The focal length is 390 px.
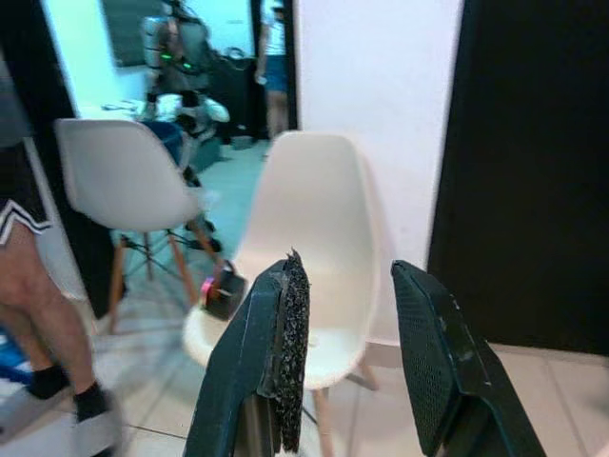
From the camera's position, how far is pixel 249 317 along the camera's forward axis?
0.255 feet

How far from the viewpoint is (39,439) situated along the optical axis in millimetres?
1008

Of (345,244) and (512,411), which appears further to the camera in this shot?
(345,244)

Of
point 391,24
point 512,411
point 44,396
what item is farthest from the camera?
point 44,396

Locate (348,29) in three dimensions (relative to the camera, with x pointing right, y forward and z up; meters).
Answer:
(0.095, 0.812, 0.410)

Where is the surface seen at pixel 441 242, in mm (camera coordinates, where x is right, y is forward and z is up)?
(347, 973, -45)

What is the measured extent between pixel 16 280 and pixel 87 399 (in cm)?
39.0

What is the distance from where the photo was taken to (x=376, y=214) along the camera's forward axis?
3.114ft

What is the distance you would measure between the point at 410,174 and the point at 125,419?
0.975 metres

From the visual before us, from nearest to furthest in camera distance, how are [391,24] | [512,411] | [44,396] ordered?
[512,411] → [391,24] → [44,396]

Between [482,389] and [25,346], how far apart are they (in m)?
1.368

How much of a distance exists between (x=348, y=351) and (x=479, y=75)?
2.138ft

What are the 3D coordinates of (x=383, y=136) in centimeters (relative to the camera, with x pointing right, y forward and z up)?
(18.0, 87.7, 19.9)

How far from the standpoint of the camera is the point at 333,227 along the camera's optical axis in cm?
85.8

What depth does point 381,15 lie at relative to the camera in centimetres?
78.9

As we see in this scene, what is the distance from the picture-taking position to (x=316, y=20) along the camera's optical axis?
0.819 m

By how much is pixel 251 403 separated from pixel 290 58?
89.2 centimetres

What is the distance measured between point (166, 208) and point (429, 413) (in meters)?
1.068

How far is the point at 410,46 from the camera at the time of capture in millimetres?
798

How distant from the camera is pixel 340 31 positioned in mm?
817

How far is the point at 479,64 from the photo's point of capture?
2.729 ft

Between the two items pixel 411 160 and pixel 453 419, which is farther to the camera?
pixel 411 160

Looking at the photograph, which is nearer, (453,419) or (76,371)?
(453,419)
